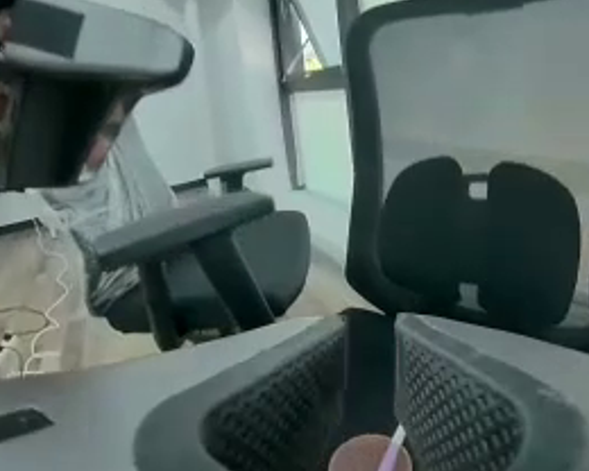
How much is the distance from the point at <100, 175> to the point at <440, 216>, in centimeters? Answer: 89
What depth would a depth sensor at the camera report for the point at <531, 243>, in centimeters? Answer: 40
Along the viewing direction, how far away is the point at <100, 175>, in centimeters? Answer: 93
The point at <560, 89> and the point at <193, 313>: which is further from the camera? Answer: point at <193, 313>
From the camera, how far is the point at <377, 318>, in centimeters? Answer: 66
